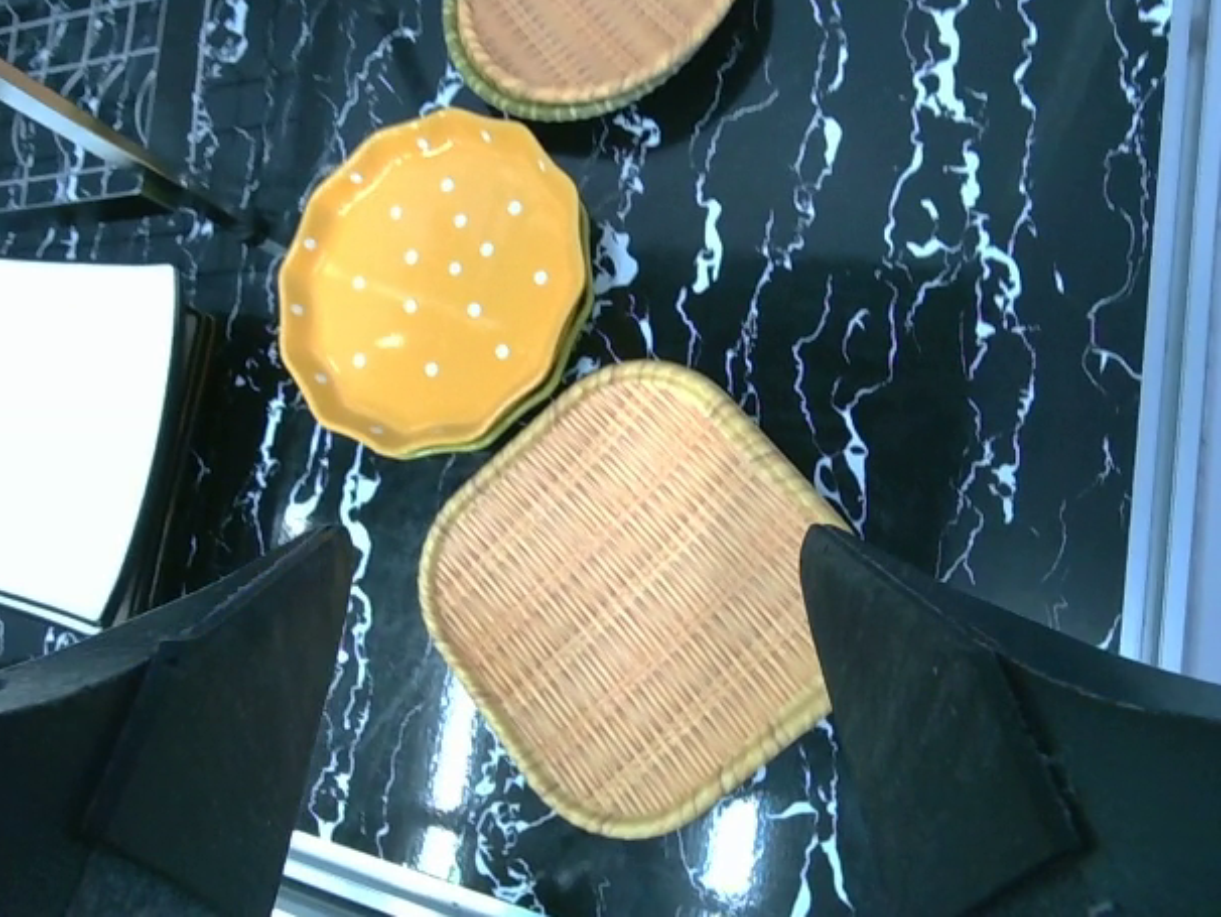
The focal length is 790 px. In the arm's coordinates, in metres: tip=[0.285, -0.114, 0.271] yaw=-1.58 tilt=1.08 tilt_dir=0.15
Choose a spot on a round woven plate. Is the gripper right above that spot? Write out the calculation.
Round woven plate: pixel (613, 605)
Spot straight below the gripper: (729, 573)
Gap right in the picture ≈ -0.060 m
Gap up in the picture ≈ -0.015 m
Picture right, in the arm's axes = (cos(yaw), sin(yaw)) = (cos(-1.58), sin(-1.58)) = (-0.009, -1.000)
Picture up, in the arm's axes = (-sin(yaw), cos(yaw)) = (1.000, -0.009)
Move = gap right × picture right + gap up × picture up = -0.060 × (-0.009, -1.000) + (-0.015) × (1.000, -0.009) = (-0.014, 0.060) m
Goal = tip + move = (0.285, -0.114) + (-0.014, 0.060) = (0.271, -0.054) m
Distance to move = √((-0.014)² + 0.060²) = 0.062 m
Lined up (within 0.02 m)? 0.062 ≥ 0.02, so no
